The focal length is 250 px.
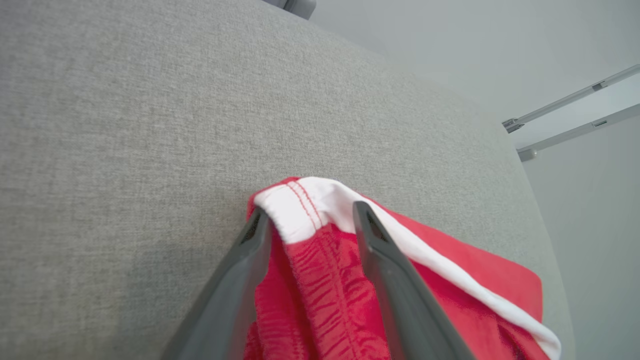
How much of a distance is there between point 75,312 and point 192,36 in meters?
0.159

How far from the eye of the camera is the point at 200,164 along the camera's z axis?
129 millimetres

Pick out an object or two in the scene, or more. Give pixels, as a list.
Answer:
- red cloth (320, 300)

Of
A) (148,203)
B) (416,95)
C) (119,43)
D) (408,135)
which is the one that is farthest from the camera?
(416,95)

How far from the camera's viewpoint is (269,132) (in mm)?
160

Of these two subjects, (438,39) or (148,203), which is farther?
(438,39)

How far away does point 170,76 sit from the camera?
0.458ft

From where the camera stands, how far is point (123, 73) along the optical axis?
4.95 inches

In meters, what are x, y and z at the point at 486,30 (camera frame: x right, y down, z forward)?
(0.398, -0.342, 0.572)

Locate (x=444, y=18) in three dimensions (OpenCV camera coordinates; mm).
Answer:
(278, -347, 537)

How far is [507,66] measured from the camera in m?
0.686

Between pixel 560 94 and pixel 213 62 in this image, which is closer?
pixel 213 62

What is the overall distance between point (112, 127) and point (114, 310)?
80 millimetres

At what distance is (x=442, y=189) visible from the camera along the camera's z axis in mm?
250

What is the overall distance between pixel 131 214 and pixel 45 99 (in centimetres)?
6.5

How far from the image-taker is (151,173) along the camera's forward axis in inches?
4.54

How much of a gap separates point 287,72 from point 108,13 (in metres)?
0.114

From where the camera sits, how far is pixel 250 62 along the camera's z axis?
177 millimetres
